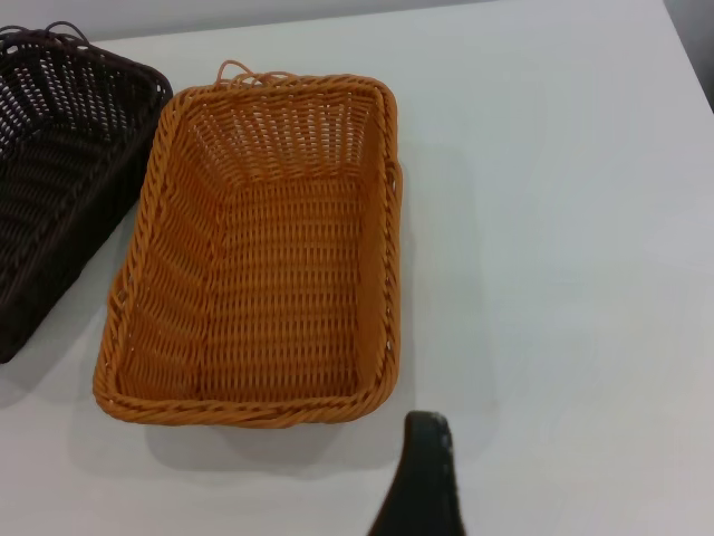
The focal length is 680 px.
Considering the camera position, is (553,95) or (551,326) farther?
(553,95)

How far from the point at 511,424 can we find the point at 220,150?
323mm

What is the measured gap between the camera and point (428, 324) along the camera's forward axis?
1.669ft

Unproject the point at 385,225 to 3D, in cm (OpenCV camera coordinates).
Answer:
(2.3, -3.3, 45.9)

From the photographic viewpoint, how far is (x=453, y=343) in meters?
0.50

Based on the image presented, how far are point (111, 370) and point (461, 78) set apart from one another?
413mm

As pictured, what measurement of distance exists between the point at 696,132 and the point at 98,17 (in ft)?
1.99

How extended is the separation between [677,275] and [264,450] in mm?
329

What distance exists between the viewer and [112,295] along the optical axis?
454mm

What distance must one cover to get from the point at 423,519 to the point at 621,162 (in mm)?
544

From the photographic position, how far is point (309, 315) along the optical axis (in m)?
0.52

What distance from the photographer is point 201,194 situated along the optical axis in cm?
56.4

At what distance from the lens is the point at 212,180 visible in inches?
22.88

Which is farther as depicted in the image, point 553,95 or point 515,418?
point 553,95

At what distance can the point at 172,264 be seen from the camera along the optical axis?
50.4cm

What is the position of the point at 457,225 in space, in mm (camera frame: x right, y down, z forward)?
(87, -40, 554)

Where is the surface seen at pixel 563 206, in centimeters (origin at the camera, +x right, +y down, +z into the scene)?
(17.3, -5.5, 55.3)

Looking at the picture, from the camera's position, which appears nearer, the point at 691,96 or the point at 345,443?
the point at 345,443

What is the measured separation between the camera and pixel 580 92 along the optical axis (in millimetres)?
618

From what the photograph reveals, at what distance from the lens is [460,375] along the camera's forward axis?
1.589ft

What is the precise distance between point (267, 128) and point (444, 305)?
20.7 cm
